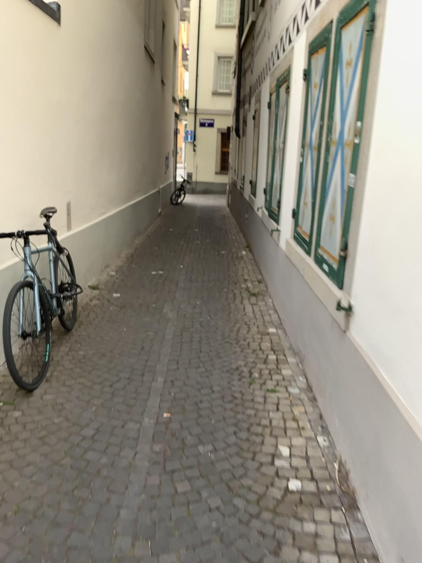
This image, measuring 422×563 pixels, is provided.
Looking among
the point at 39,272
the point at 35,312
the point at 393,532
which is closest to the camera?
the point at 393,532

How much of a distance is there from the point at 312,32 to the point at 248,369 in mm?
2476

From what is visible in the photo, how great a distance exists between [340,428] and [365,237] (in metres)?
0.97

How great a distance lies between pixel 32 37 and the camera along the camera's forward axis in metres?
3.57

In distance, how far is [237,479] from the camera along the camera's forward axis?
225 cm

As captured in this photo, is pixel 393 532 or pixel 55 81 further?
pixel 55 81

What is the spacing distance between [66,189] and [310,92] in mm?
2392

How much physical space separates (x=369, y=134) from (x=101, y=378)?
2.23 m

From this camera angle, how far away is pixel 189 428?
105 inches

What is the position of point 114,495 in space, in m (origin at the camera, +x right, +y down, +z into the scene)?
(-0.44, 0.97, 2.13)

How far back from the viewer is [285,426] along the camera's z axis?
2678 millimetres

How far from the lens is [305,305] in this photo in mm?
3373

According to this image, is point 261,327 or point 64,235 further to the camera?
point 64,235

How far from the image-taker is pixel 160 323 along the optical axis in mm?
4391

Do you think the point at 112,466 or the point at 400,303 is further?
the point at 112,466

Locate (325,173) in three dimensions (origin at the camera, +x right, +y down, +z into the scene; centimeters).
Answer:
(72, -67, 300)

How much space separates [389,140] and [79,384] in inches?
90.9

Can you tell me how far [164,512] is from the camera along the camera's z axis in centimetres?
204

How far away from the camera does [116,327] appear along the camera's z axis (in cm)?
418

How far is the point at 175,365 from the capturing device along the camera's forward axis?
11.5 ft

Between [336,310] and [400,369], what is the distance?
82 cm

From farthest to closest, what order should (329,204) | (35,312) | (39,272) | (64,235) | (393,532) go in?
(64,235), (39,272), (35,312), (329,204), (393,532)

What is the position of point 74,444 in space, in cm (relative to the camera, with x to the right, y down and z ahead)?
(-71, 85, 245)
